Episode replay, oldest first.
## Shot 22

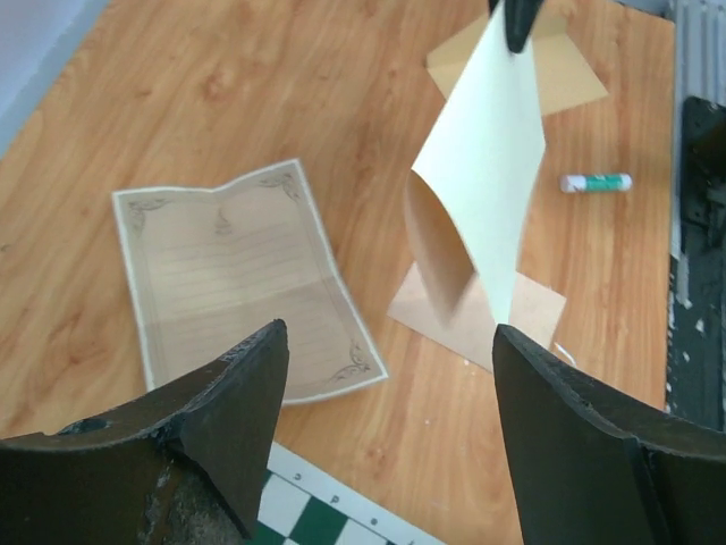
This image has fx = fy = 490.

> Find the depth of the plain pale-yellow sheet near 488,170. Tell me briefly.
That's 8.1 in.
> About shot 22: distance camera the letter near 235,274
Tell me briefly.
That's 18.8 in.
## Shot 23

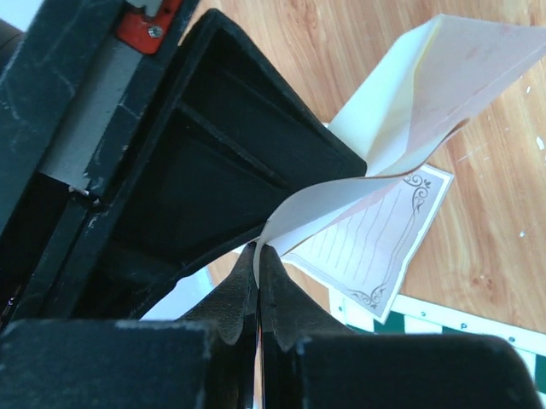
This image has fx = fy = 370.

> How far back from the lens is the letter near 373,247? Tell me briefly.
It's roughly 15.0 in from the lens.
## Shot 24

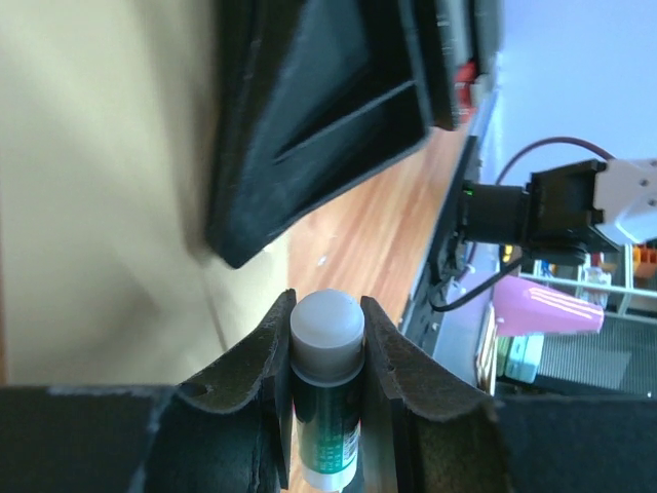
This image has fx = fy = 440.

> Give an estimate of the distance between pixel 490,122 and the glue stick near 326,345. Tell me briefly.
Around 23.7 in.
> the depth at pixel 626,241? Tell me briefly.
About 15.0 in.
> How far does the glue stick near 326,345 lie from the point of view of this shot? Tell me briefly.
Around 4.0 in.
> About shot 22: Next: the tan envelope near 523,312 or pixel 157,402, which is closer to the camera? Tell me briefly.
Closer: pixel 157,402
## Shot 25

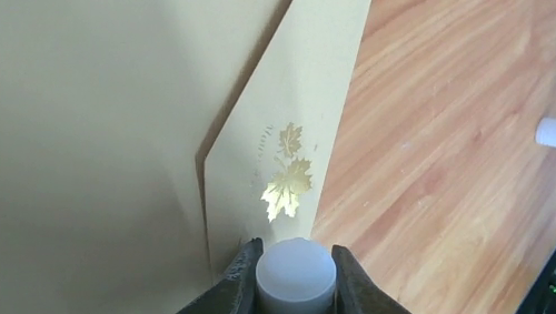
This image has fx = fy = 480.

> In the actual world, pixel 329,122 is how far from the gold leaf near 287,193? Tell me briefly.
Straight line: 1.2 in.
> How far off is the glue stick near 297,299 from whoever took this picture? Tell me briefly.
3.9 in, roughly.
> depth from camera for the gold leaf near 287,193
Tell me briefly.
It's 6.2 in away.
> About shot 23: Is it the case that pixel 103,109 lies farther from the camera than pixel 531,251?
No.
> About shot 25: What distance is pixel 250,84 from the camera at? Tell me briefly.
Somewhere near 5.4 in.
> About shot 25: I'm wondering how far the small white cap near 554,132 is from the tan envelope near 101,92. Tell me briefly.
roughly 13.2 in
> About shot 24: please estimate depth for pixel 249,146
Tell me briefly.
Estimated at 4.8 in.
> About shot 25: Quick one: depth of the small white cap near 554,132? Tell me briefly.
13.5 in, roughly.
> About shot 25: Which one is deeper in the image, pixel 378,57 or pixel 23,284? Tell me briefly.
Pixel 378,57 sits farther back.
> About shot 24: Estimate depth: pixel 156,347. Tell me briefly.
Estimated at 5.2 in.
